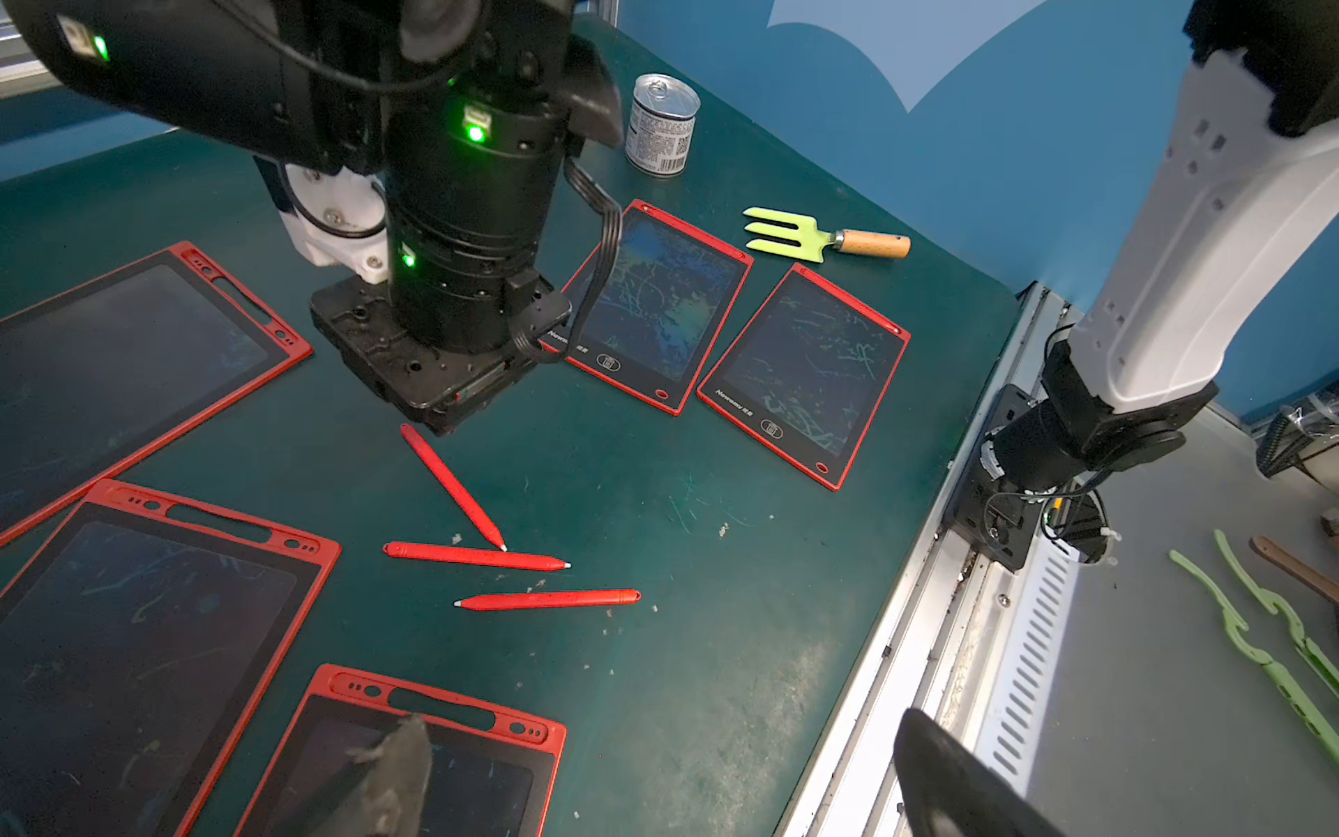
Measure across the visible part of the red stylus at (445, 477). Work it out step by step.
Real size ≈ 11.5 cm
Edge pixels: (401, 424), (505, 550)
Size in pixels = sqrt((505 - 401)^2 + (550 - 424)^2) = 163 px
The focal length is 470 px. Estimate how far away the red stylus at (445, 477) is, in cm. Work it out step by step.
Distance = focal length * real size / size in pixels = 470 * 11.5 / 163 = 33.2 cm
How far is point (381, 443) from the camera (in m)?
0.322
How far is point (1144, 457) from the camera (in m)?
0.332
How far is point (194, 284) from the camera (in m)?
0.346
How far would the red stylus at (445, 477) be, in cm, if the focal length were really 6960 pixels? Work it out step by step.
Distance = focal length * real size / size in pixels = 6960 * 11.5 / 163 = 491.0 cm
